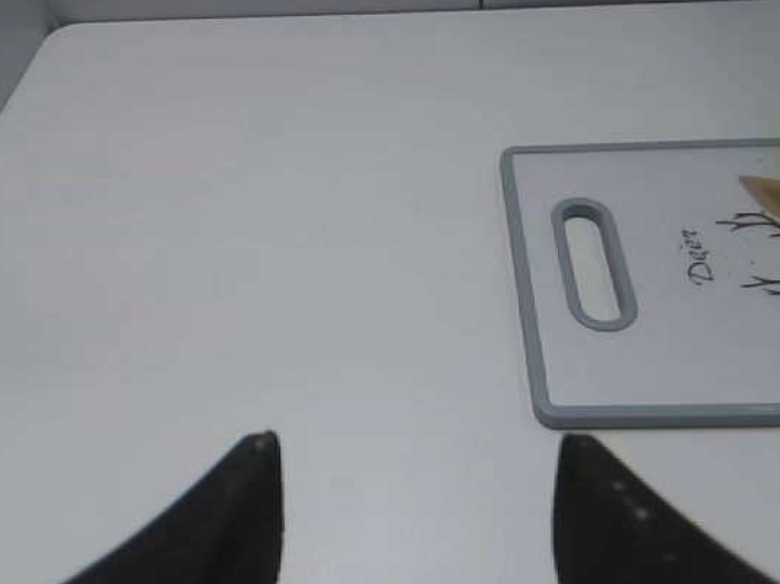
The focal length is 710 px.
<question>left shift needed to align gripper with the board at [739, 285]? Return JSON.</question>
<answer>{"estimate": false}</answer>
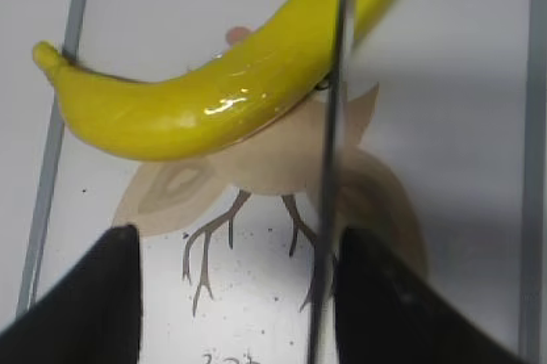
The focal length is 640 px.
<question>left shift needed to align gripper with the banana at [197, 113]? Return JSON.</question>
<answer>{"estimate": true}</answer>
